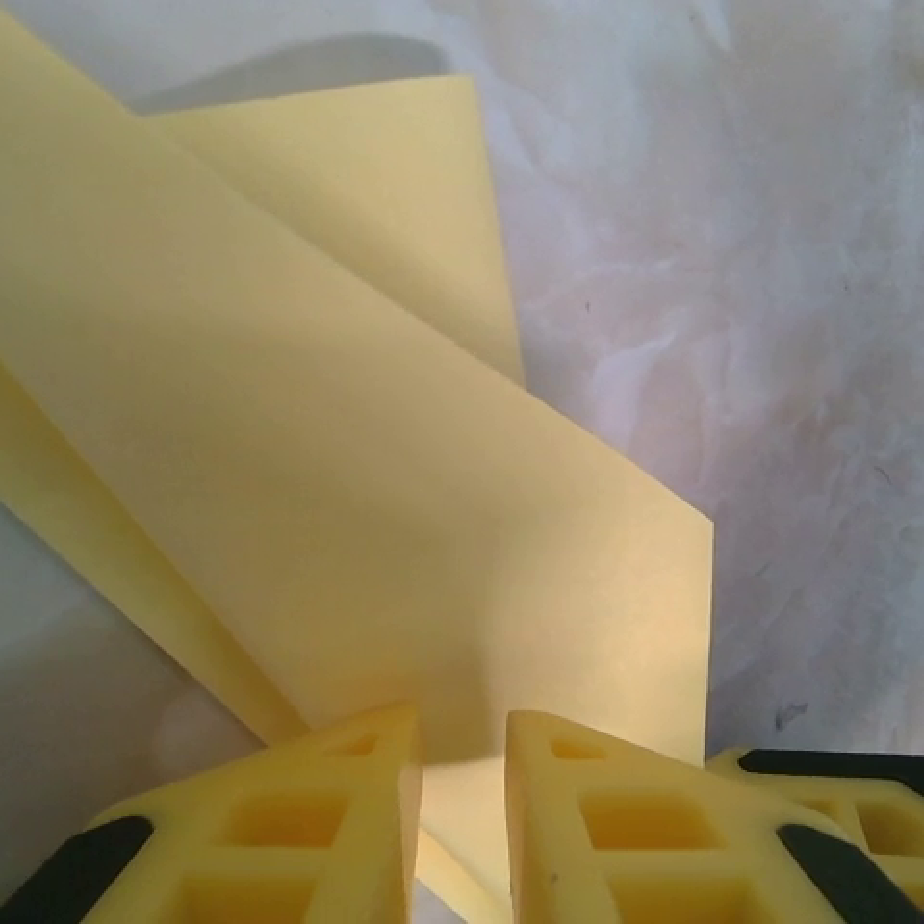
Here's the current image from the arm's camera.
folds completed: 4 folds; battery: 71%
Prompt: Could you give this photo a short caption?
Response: Folded yellow strip on a marbled surface

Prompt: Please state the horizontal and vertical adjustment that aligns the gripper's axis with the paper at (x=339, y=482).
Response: The sideways and vertical offset from the gripper's axis to the paper at (x=339, y=482) is 0.013 metres to the left and 0.036 metres up.

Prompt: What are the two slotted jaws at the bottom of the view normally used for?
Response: gripping and picking things up

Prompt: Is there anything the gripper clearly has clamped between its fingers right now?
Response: no, its fingers look open

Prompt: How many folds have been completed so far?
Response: 4 folds

